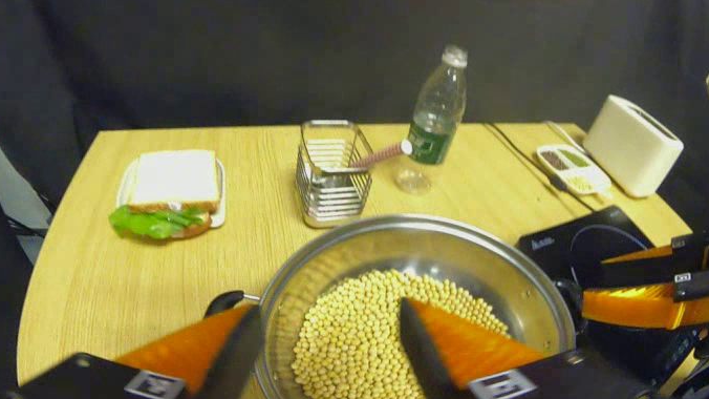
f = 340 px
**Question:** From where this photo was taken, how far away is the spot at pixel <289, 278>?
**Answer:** Approx. 25.8cm

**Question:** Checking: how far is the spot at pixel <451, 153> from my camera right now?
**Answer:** Approx. 57.1cm

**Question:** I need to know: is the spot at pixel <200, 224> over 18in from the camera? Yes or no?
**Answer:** No

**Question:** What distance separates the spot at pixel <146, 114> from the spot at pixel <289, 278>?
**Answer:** Approx. 50.9cm

